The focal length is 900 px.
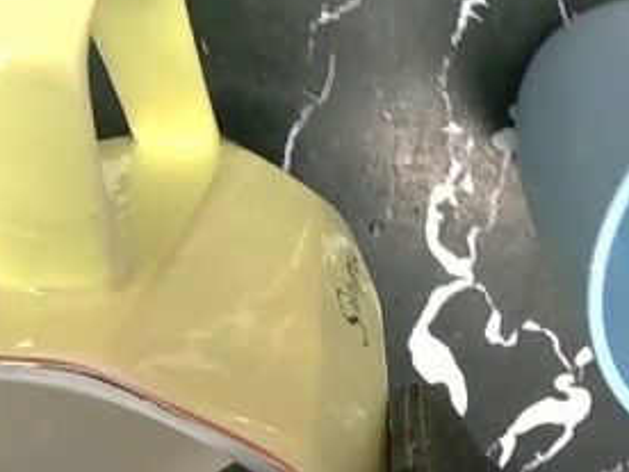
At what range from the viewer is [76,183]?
9.6 cm

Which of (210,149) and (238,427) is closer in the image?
(238,427)

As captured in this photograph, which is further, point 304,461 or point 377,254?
point 377,254

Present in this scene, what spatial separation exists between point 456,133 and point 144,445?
0.406 feet

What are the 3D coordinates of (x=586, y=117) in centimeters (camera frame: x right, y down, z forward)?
(5.0, -2.2, 16.2)

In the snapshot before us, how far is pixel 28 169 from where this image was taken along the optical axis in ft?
0.313

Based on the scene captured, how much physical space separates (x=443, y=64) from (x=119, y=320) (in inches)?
5.97

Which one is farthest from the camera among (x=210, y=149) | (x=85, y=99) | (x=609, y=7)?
(x=609, y=7)

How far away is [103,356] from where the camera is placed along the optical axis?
93 mm

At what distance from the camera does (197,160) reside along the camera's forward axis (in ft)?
0.496

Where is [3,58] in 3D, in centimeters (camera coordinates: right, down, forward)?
(-2.9, -1.7, 9.0)

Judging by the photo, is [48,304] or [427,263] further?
[427,263]

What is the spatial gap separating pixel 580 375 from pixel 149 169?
174mm

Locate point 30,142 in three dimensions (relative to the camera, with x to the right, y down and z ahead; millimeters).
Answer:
(-28, -9, 94)

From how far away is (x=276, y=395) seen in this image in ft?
0.336

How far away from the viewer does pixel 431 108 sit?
9.30 inches

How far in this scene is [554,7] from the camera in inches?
8.94

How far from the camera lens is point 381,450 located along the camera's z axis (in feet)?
0.398

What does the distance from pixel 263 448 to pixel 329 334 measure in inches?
1.31

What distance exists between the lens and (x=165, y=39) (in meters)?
0.140

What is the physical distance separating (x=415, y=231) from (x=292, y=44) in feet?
0.199

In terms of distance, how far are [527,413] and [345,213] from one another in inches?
3.55

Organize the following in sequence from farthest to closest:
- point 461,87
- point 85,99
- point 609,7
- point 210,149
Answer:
point 461,87 > point 609,7 > point 210,149 > point 85,99
